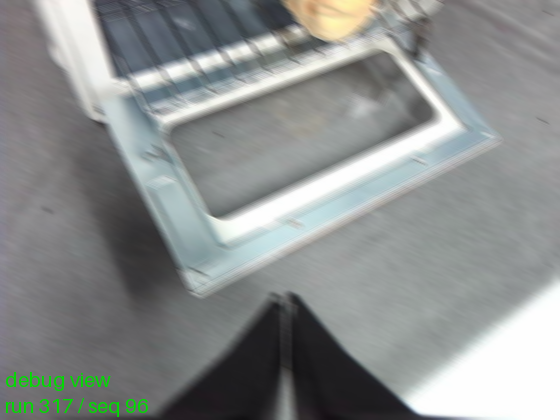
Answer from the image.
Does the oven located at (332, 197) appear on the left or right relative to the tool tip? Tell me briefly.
It's right for the oven located at (332, 197).
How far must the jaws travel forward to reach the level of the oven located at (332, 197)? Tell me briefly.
Roughly 17.6 cm ahead of the tips.
